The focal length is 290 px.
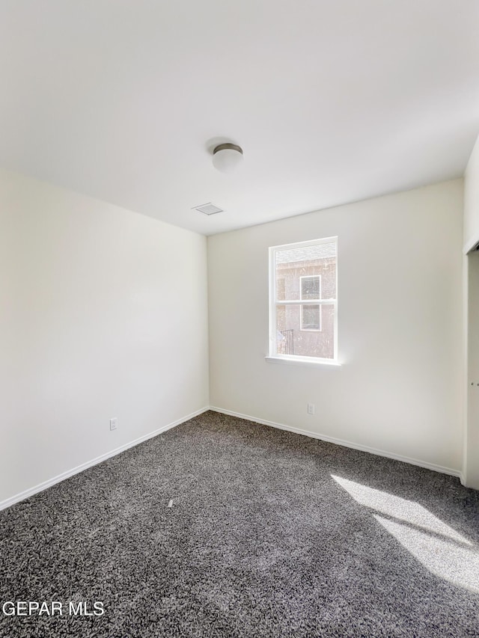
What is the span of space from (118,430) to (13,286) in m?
1.73

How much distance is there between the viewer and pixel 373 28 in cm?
116

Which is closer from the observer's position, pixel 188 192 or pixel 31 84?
pixel 31 84

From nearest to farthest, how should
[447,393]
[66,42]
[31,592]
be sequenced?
[66,42], [31,592], [447,393]

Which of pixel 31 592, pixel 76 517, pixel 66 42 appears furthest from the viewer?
pixel 76 517

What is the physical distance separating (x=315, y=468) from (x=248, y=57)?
3.05 metres

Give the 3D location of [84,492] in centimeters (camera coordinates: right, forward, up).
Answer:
(-130, 239, -145)

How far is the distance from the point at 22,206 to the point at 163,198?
1.17 meters

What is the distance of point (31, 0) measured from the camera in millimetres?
1040

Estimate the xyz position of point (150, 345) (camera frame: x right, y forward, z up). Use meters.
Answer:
(-1.07, 3.44, -0.32)

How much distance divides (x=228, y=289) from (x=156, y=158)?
2100 mm

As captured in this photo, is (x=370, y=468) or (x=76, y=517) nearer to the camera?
(x=76, y=517)

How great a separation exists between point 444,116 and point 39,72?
2.19 m

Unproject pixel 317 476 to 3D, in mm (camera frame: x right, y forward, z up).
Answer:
(708, 2588, -1429)

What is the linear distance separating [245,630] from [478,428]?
223 cm

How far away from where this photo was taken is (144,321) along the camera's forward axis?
3355 millimetres

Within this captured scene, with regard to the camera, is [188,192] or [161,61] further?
[188,192]

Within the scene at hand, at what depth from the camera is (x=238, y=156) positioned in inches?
76.6

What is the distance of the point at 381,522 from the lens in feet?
6.61

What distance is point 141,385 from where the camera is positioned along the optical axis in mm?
3328

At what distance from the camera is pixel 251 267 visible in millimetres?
3783

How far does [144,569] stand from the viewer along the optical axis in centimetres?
165

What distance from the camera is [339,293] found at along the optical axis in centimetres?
312
